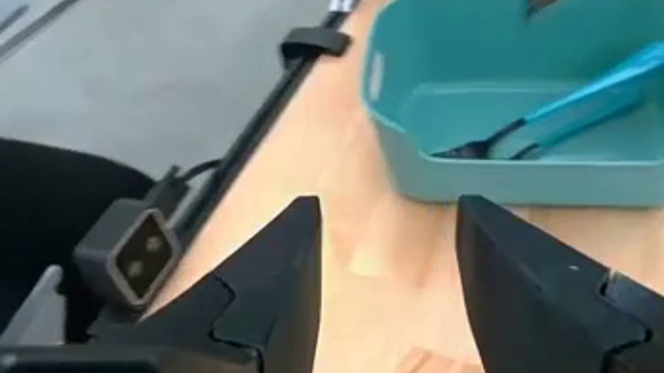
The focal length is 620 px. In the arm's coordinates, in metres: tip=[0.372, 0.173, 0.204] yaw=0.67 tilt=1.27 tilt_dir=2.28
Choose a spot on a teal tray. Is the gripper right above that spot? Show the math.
Teal tray: at (468, 63)
Where the gripper would land: below the picture
Error right in the picture: about 0.062 m
Error up in the picture: about 0.310 m
Picture right, in the arm's axes = (cos(yaw), sin(yaw)) = (cos(0.67), sin(0.67)) = (0.784, 0.621)
Picture up, in the arm's axes = (-sin(yaw), cos(yaw)) = (-0.621, 0.784)
Move = error right * picture right + error up * picture up = 0.062 * (0.784, 0.621) + 0.310 * (-0.621, 0.784) = (-0.144, 0.282) m
Target = tip + move = (0.372, 0.173) + (-0.144, 0.282) = (0.228, 0.455) m
Distance to move = sqrt((-0.144)^2 + 0.282^2) = 0.317 m
Lined up (within 0.02 m)? 0.317 >= 0.02, so no
